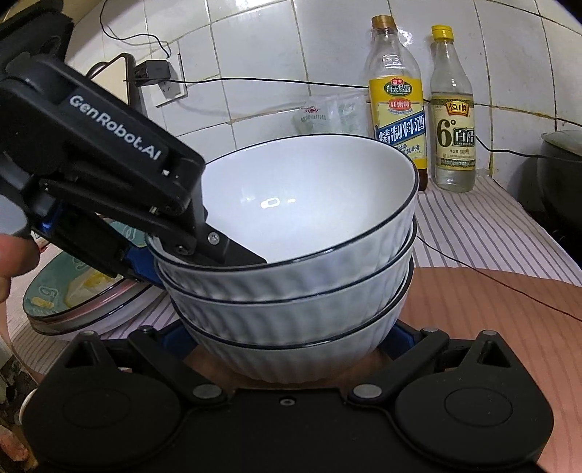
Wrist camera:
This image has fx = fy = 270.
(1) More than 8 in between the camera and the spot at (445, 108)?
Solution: Yes.
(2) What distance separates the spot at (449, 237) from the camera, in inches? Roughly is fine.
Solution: 9 in.
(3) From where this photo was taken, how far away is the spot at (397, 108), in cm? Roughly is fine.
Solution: 29 cm.
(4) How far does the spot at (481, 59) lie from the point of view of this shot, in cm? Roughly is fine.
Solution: 25 cm.
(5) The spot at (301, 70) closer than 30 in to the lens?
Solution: Yes.
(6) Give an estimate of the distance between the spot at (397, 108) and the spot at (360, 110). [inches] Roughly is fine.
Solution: 3 in.
